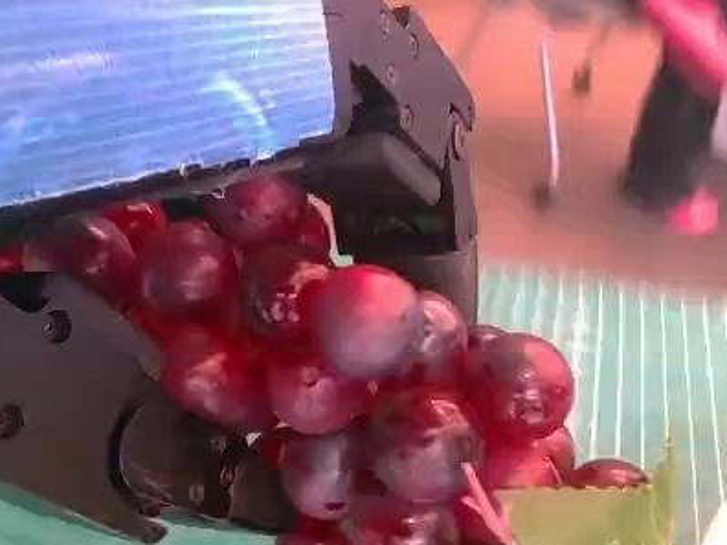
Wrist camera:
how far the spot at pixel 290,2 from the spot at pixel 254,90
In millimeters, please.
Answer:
It's about 11 mm.
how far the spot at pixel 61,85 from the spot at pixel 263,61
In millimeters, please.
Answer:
It's about 21 mm.
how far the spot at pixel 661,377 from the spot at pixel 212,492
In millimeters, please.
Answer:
It's about 291 mm.
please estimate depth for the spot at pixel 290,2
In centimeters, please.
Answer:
About 7.2 cm.
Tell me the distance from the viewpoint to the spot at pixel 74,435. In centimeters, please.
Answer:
Roughly 8.1 cm.
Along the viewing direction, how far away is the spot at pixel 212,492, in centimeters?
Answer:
9.6 cm from the camera.
